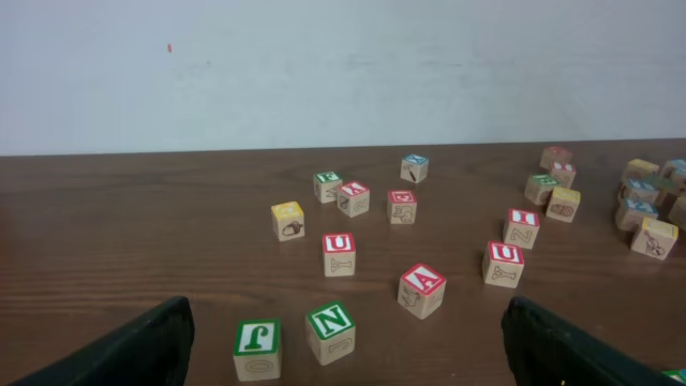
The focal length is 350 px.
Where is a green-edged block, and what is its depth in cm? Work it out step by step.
Position in the image: (261, 330)
Endpoints: (237, 337), (279, 337)
Size in the image = 279 - 237 = 42 px
Physical size ≈ 3.1 cm
Distance = focal length · physical size / size in the image = 350 · 3.1 / 42 = 25.8 cm
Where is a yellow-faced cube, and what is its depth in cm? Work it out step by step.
Position in the image: (286, 212)
Endpoints: (284, 204), (292, 238)
Size in the image = √((292 - 284)² + (238 - 204)²) = 35 px
Physical size ≈ 4.0 cm
Distance = focal length · physical size / size in the image = 350 · 4.0 / 35 = 40.0 cm
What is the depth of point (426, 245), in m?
0.393
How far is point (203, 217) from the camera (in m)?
0.438
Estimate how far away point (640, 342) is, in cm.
28.6
